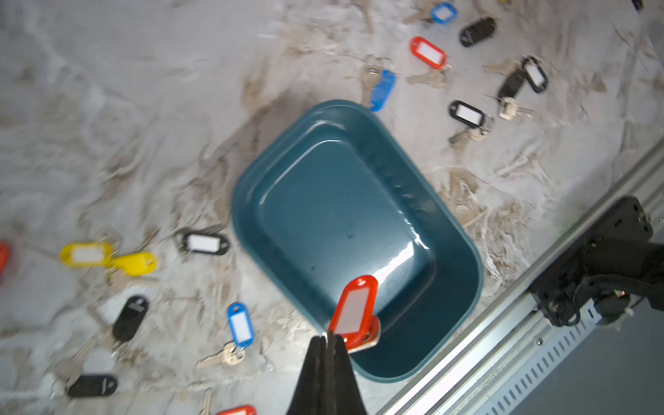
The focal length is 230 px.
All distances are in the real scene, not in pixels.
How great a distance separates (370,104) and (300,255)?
18.4 centimetres

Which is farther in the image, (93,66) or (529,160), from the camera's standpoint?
(529,160)

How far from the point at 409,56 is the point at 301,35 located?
0.422 feet

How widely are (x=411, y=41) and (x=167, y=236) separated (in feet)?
1.141

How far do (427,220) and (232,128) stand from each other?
0.234m

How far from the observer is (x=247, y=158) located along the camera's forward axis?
0.259 metres

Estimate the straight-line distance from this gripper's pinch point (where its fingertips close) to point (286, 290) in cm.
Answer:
11.9

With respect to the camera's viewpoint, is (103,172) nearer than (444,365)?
Yes

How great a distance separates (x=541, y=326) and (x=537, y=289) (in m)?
0.054

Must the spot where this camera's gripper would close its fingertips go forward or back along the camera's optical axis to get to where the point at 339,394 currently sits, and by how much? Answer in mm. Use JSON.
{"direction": "back", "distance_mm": 31}

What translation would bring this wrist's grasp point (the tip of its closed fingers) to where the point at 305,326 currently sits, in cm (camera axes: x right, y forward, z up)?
(-2.7, 18.2, -7.2)

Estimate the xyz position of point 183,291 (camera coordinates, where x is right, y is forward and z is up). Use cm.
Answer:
(-15.9, 25.6, -7.7)

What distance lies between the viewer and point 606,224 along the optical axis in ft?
1.060

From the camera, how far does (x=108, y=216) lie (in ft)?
0.794

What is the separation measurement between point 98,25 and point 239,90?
14.2 centimetres

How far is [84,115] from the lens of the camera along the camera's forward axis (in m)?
0.235

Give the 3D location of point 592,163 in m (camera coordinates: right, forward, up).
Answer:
(0.370, 0.327, 0.069)

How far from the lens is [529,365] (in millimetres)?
325

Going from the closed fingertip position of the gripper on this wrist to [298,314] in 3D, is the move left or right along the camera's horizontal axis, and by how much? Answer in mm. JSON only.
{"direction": "left", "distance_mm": 35}

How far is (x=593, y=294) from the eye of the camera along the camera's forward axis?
31.8 centimetres

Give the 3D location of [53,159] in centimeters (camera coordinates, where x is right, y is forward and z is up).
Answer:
(-27.4, 23.3, 5.3)

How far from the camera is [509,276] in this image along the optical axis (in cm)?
31.6

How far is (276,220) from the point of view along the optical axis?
264mm

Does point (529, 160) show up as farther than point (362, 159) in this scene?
Yes

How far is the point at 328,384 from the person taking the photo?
2.72 inches
